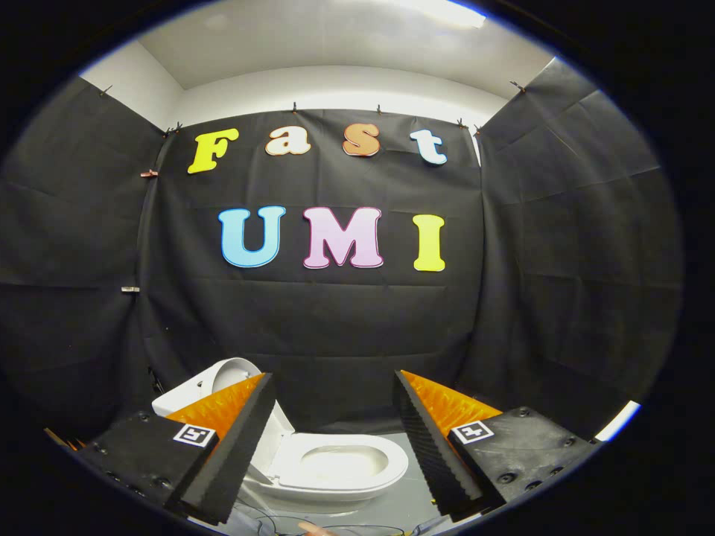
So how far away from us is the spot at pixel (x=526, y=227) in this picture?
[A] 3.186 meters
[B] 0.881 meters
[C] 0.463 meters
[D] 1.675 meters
[B] 0.881 meters
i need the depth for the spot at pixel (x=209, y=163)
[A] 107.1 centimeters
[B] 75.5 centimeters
[A] 107.1 centimeters
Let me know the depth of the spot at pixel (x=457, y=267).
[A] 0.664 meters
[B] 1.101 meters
[B] 1.101 meters
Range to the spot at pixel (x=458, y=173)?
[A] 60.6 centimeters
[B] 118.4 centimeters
[B] 118.4 centimeters
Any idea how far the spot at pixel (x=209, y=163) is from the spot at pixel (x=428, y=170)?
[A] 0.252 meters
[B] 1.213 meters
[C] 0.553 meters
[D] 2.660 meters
[B] 1.213 meters
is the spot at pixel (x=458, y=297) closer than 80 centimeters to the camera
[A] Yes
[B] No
[B] No
